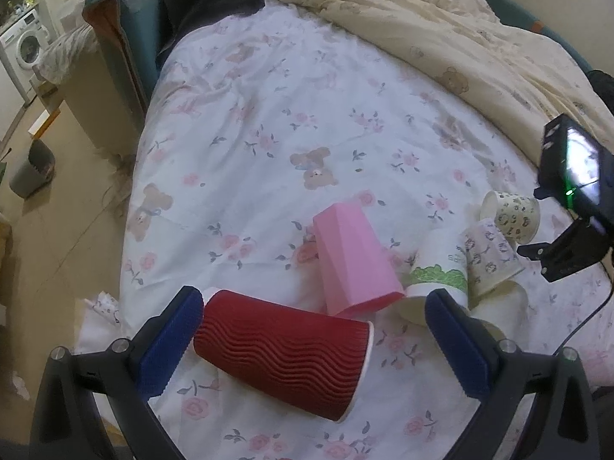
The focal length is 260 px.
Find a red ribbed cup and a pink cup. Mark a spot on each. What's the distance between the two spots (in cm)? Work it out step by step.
Red ribbed cup: at (305, 359), depth ≈ 14.8 cm
Pink cup: at (360, 280), depth ≈ 19.4 cm
Offset across the image ≈ 5.8 cm
Depth offset = 19.4 − 14.8 = 4.6 cm
Distance = √(offset across the image² + depth offset²) = √(5.8² + 4.6²) = 7.4 cm
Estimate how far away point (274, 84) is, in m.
0.37
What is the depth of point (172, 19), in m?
0.34
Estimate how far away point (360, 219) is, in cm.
23.5
